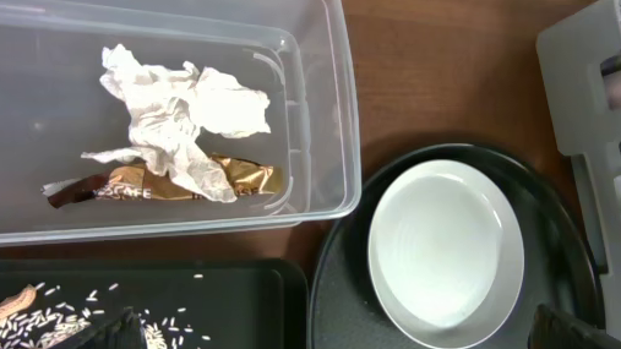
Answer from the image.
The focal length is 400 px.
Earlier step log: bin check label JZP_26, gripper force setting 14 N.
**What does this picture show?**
A tabletop seen from above, with a clear plastic bin holding a crumpled tissue and a wrapper, a white dish on a round black tray, and a dark tray with scattered white grains.

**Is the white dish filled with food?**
No, it's empty.

**Need to know the nearer one: the napkin at (180,119) or the surface at (397,230).**
napkin at (180,119)

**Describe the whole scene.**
Several containers sit on a brown wooden surface, including a clear plastic bin with a crumpled white tissue and a gold and brown wrapper inside. Below it is a black tray with rice-like grains scattered on it, and to the right an empty white oval dish rests on a round black tray. Part of a grey object shows at the right edge, and dark gripper parts poke in at the bottom.

**Measured from the camera, is the surface at (330,124) farther than the surface at (519,249)?**
No

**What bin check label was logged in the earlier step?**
The bin check label logged was JZP_26.

